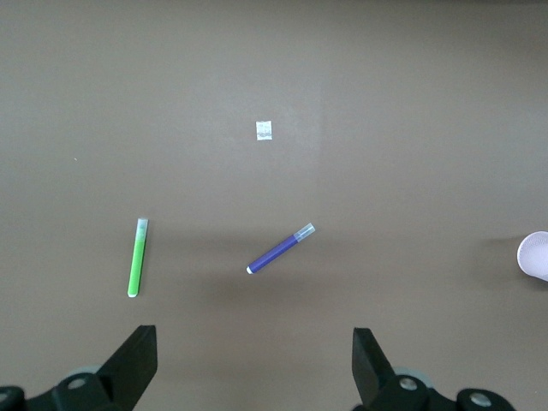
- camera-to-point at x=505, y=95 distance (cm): 54.5
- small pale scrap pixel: x=264, y=130
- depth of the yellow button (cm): No yellow button in view
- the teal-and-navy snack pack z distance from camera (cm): Not found
